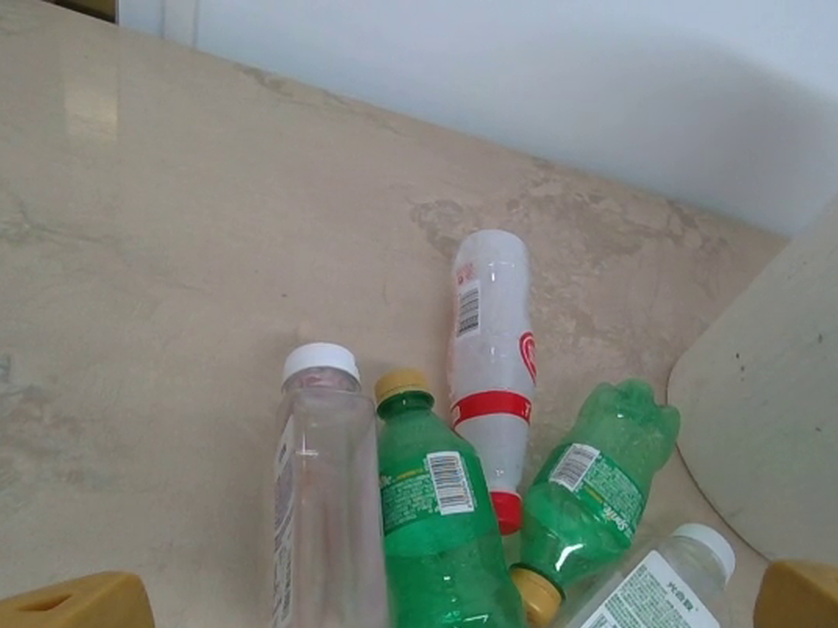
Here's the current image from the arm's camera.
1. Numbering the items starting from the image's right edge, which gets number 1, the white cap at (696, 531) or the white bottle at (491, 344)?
The white cap
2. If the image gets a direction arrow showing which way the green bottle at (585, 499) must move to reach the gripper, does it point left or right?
Left
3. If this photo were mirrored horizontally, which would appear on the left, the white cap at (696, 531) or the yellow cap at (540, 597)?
The white cap
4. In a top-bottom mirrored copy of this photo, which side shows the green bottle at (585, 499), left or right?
Right
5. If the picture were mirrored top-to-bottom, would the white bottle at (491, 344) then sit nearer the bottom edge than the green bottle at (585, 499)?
Yes
